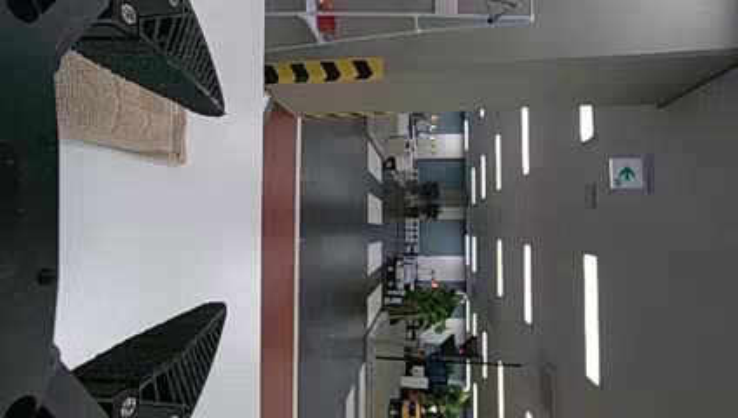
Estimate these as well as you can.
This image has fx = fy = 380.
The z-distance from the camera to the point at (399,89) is 2.42 m.
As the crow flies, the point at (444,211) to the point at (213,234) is 8.71 m.
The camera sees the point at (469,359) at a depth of 6.27 m.
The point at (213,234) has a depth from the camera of 0.44 m.
